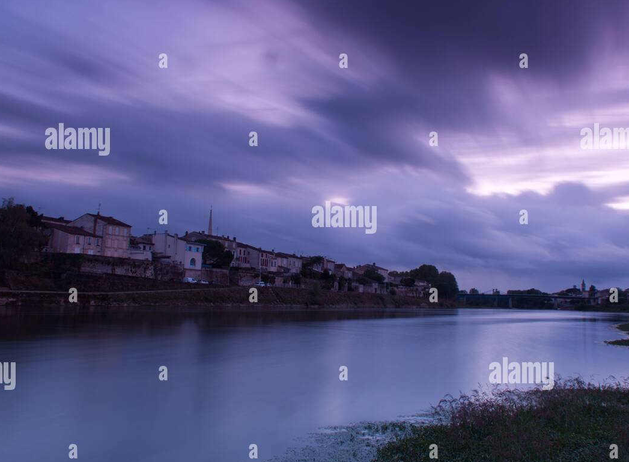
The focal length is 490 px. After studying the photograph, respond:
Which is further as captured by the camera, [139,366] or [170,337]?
[170,337]

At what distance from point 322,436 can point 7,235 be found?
52.5m

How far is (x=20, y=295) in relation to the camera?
4784 centimetres

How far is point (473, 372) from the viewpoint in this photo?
2215cm

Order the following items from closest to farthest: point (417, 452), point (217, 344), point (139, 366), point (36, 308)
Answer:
point (417, 452), point (139, 366), point (217, 344), point (36, 308)

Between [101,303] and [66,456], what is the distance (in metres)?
46.9

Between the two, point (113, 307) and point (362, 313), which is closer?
point (113, 307)

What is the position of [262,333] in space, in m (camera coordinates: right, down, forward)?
(-3.89, 7.76, 37.18)

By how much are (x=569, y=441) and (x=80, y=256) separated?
59.7 m

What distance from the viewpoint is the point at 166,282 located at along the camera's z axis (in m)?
66.9

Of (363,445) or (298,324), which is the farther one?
(298,324)

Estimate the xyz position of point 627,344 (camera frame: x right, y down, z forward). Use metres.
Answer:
(21.67, 7.86, 32.41)

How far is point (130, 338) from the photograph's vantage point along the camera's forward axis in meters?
29.5

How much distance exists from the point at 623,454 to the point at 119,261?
63900mm

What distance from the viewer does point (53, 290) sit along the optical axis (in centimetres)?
5205

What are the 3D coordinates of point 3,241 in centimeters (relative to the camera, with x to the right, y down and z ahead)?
(-3214, 111, 5275)

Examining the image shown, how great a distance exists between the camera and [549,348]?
3333cm

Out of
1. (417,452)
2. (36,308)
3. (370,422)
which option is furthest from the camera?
(36,308)

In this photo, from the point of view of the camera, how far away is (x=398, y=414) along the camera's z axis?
534 inches

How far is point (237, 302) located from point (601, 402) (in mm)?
63067

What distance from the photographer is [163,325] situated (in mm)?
38262

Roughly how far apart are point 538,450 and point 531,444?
9.9 inches

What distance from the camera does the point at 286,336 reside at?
3572 cm
